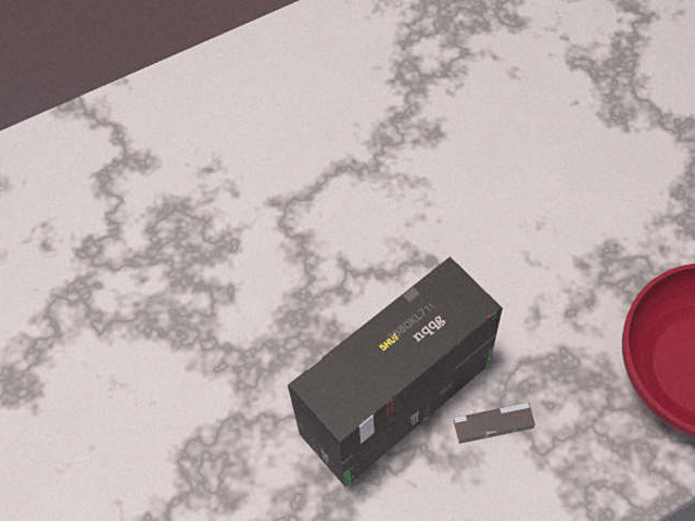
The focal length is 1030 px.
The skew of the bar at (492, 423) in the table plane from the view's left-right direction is 11°.
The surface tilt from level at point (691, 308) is 30°.
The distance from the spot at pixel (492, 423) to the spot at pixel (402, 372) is 12.7 cm.
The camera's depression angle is 62°.
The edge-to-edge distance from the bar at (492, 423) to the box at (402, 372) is 1.6 cm.
